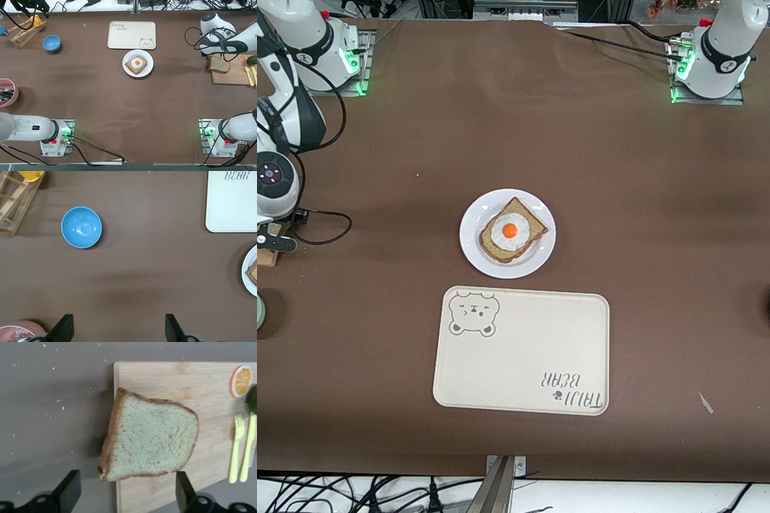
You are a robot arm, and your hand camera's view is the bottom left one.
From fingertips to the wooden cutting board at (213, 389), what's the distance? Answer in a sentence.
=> Right now, the wooden cutting board at (213, 389) is 0.210 m from the gripper tips.
